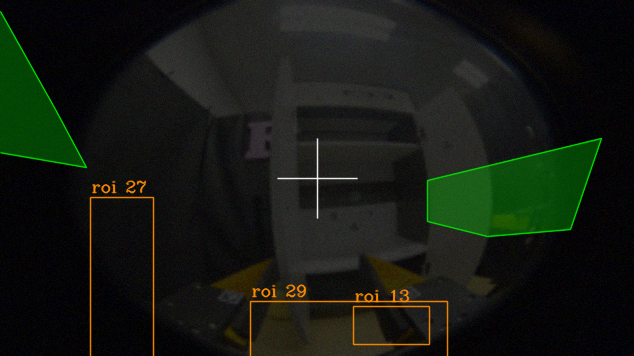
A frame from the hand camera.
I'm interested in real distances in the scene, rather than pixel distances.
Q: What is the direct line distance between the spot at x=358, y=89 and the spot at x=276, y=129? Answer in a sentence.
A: In the real scene, the spot at x=358, y=89 and the spot at x=276, y=129 are separated by 0.538 meters, point to point.
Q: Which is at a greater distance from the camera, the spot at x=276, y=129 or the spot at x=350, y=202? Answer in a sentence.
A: Looking at the spot at x=276, y=129 and the spot at x=350, y=202, the one further back is the spot at x=350, y=202.
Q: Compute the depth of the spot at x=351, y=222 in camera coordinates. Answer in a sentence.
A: In camera coordinates, the spot at x=351, y=222 has a depth of 0.762 meters.
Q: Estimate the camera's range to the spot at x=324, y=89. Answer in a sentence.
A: The spot at x=324, y=89 has a depth from the camera of 0.555 meters.
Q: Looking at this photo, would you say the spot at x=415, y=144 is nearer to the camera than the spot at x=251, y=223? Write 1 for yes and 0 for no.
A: 1
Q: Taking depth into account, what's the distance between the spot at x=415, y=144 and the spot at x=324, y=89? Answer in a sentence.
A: The straight-line distance between the spot at x=415, y=144 and the spot at x=324, y=89 is 0.463 meters.
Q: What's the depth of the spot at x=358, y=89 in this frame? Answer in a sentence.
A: Along the camera's viewing axis, the spot at x=358, y=89 is 0.568 meters out.
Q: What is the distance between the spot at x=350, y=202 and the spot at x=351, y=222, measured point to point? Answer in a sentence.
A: Going straight from the spot at x=350, y=202 to the spot at x=351, y=222 covers 0.116 meters.
